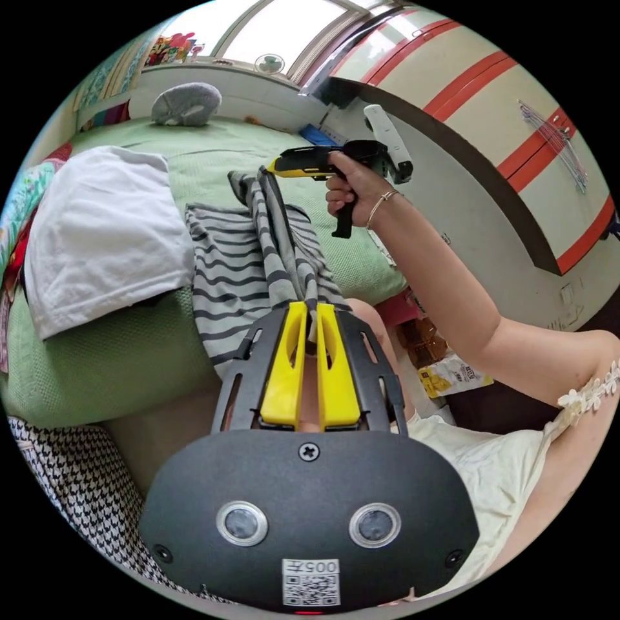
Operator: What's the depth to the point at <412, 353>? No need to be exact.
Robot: The point at <412, 353> sits about 141 cm away.
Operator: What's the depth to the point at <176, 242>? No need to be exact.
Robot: The point at <176, 242> sits about 23 cm away.
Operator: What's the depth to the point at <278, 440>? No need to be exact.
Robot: The point at <278, 440> sits about 5 cm away.
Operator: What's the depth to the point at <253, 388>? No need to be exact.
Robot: The point at <253, 388> sits about 7 cm away.
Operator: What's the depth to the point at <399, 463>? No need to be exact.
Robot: The point at <399, 463> sits about 4 cm away.
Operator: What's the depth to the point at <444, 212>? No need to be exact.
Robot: The point at <444, 212> sits about 102 cm away.
